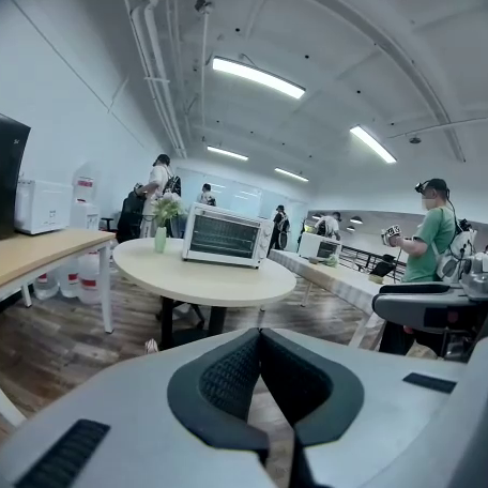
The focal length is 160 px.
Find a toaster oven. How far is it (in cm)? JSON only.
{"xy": [227, 237], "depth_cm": 82.4}
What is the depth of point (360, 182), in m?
5.081
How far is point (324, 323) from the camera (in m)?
2.058
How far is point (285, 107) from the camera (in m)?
3.252
